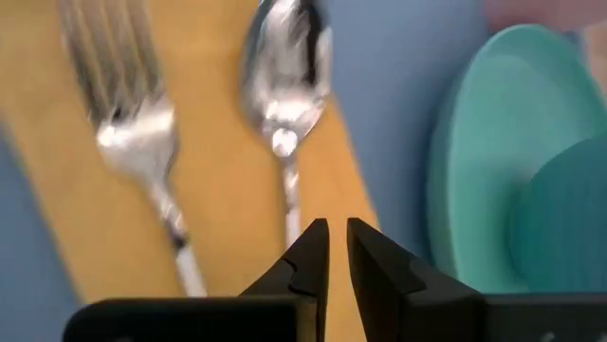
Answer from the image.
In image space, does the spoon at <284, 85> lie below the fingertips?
No.
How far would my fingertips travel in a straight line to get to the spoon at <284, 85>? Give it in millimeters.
The distance from the fingertips to the spoon at <284, 85> is 69 millimeters.
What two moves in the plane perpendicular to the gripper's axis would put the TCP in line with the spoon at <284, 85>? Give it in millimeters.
The alignment correction needed for the spoon at <284, 85> in the end effector's frame is 20 millimeters left and 45 millimeters up.
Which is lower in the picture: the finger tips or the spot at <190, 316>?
In the picture, the spot at <190, 316> appears lower than the finger tips.
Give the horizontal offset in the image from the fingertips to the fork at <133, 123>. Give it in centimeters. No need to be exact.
Measured sideways from the fingers, the position of the fork at <133, 123> is 7 centimeters left.
